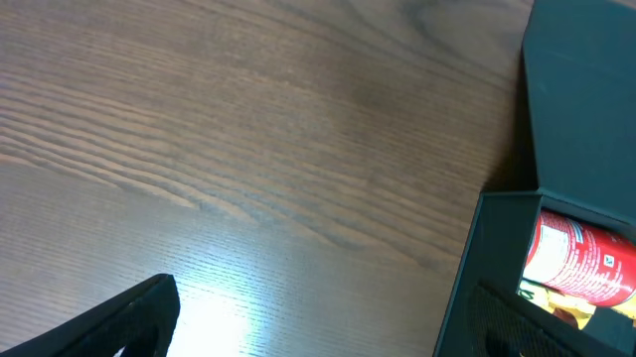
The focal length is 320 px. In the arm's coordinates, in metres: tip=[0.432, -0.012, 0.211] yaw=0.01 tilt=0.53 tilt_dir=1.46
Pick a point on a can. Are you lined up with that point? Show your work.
Can: at (581, 257)
Where the gripper would land: (301, 229)
Error right in the picture ≈ 0.222 m
Error up in the picture ≈ -0.014 m
Picture right, in the arm's axes = (cos(yaw), sin(yaw)) = (cos(0.01), sin(0.01)) = (1.000, 0.010)
Picture up, in the arm's axes = (-sin(yaw), cos(yaw)) = (-0.010, 1.000)
Move = error right × picture right + error up × picture up = 0.222 × (1.000, 0.010) + (-0.014) × (-0.010, 1.000) = (0.222, -0.012) m
New position = tip + move = (0.432, -0.012) + (0.222, -0.012) = (0.654, -0.024) m
Distance to move = √(0.222² + (-0.012)²) = 0.222 m
Lined up (within 0.02 m)? 0.222 ≥ 0.02, so no
